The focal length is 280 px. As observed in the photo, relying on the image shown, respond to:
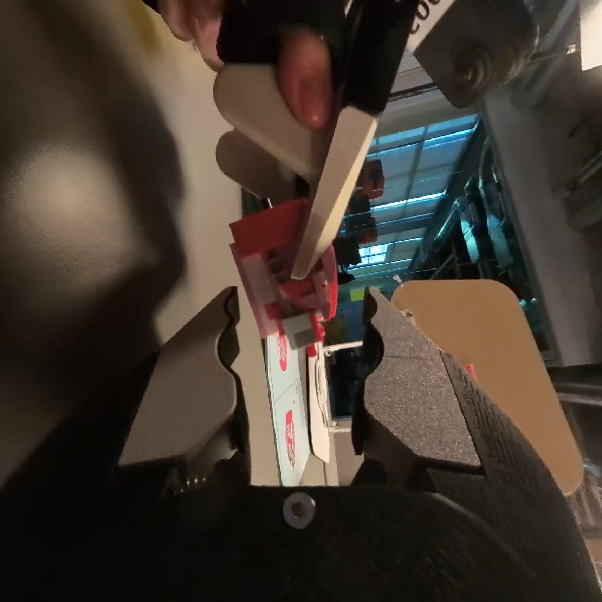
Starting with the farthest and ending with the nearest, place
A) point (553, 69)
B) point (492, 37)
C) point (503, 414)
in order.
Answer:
point (553, 69), point (492, 37), point (503, 414)

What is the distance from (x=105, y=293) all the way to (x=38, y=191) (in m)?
0.033

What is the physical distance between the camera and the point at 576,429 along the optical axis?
2.699 m

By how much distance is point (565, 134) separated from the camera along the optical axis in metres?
2.835

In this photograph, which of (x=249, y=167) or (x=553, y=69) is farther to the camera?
(x=553, y=69)

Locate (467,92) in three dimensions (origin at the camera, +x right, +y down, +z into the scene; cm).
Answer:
(9.9, -12.3, 17.5)

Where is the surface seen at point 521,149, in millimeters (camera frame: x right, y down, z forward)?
(2194, -1490, 2900)

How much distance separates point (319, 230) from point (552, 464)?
0.523 meters

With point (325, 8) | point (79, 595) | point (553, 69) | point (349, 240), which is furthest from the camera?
point (349, 240)

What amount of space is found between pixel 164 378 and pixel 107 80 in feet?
0.386

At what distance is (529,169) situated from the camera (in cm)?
283.6

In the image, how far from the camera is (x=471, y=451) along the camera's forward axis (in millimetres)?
61

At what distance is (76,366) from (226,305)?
0.171 ft

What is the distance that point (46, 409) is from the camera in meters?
0.072

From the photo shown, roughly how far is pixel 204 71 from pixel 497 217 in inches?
169.45

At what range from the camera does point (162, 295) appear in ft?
0.407

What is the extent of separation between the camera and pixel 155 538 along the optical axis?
0.045 m

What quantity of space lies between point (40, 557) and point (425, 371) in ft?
0.300

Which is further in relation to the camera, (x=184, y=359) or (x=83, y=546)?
(x=184, y=359)

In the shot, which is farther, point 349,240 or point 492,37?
point 349,240

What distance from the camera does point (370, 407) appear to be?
7.2 cm

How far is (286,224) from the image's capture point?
0.127 m

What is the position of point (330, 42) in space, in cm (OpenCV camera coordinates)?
(1.0, -8.8, 10.2)
